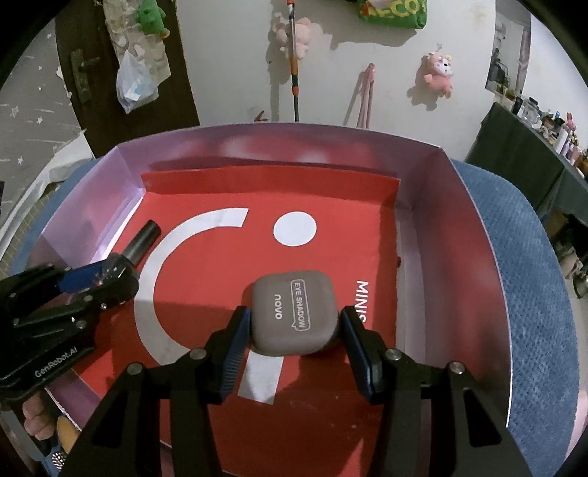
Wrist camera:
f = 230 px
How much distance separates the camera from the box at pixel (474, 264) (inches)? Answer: 3.3 inches
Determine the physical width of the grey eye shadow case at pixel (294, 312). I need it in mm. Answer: 46 millimeters
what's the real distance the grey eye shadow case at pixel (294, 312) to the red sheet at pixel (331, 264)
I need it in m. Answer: 0.049 meters
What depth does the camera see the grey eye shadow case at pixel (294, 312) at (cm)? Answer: 11.5 centimeters
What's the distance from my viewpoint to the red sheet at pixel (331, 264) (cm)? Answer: 15.1 centimeters
